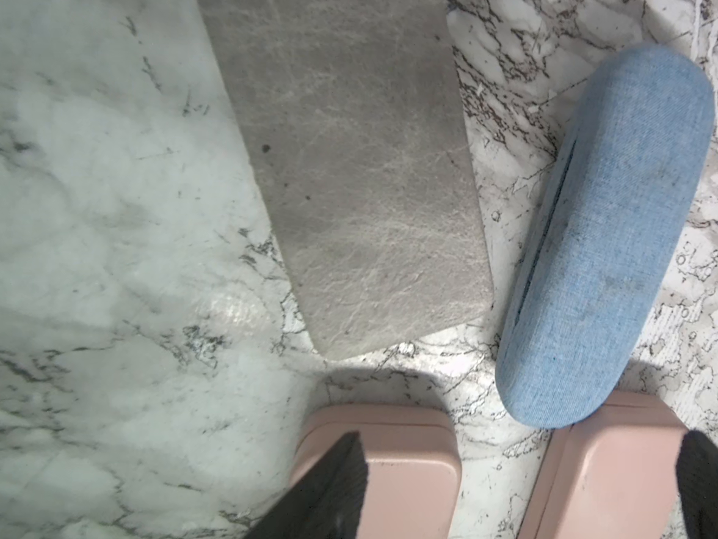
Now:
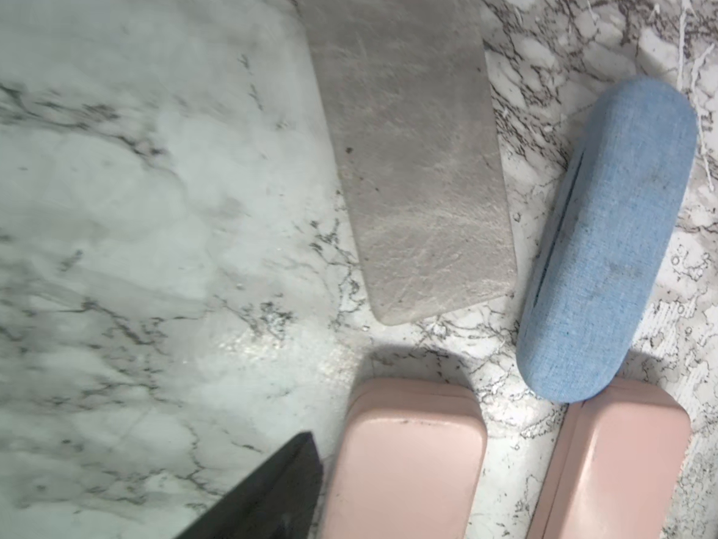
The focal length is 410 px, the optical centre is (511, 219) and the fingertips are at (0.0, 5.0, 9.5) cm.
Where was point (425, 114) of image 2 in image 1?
[367, 99]
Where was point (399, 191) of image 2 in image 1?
[338, 199]
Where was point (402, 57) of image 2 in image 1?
[331, 22]
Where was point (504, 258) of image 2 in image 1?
[476, 275]
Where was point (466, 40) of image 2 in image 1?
out of view
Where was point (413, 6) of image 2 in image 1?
out of view
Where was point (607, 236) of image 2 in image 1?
[603, 245]
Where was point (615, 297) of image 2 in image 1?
[611, 315]
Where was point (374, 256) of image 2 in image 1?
[310, 281]
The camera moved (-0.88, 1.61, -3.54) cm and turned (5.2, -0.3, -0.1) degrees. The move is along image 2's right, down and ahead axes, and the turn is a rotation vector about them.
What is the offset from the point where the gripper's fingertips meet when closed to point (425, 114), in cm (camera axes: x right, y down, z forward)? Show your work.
Match in image 1: (367, 99)
Lens distortion: small
With the camera's turn undone = (367, 99) rotated by (-5.2, 0.3, 0.1) degrees = (373, 138)
Shift in x = 373 - 425 = -52 px
Pixels from centre = 373 - 511 = -138 px
Depth = (focal length * move right - pixels from centre * move ahead) / shift = (410 * (-0.88) - (-138) * (-3.54)) / (-52) = (-360.8 - 488.52) / (-52) = -849.32 / (-52) = 16.3 cm
Right of the camera ~ -3.4 cm
Down from the camera ~ -3.9 cm
From the fingertips = (right, down, depth) - fingertips = (-3.4, -3.9, 16.3) - (0.0, 5.0, 9.5) = (-3.4, -8.9, 6.8) cm
Between the fingers? no
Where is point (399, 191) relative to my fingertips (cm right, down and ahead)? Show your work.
Match in image 1: (338, 199)
Lens distortion: small
With the camera's turn undone = (338, 199) rotated by (-5.2, 0.3, 0.1) degrees = (341, 236)
Shift in x = 341 - 399 = -58 px
Pixels from centre = 341 - 511 = -170 px
Depth = (focal length * move right - pixels from centre * move ahead) / shift = (410 * (-0.88) - (-170) * (-3.54)) / (-58) = (-360.8 - 601.8) / (-58) = -962.6 / (-58) = 16.6 cm
Right of the camera = (x - centre x) * depth / focal length = (399 - 511) * 16.6 / 410 = -4.5 cm
Down from the camera = (y - centre y) * depth / focal length = (191 - 219) * 16.6 / 410 = -1.1 cm
From the fingertips = (right, down, depth) - fingertips = (-4.5, -1.1, 16.6) - (0.0, 5.0, 9.5) = (-4.5, -6.1, 7.1) cm
Between the fingers? no
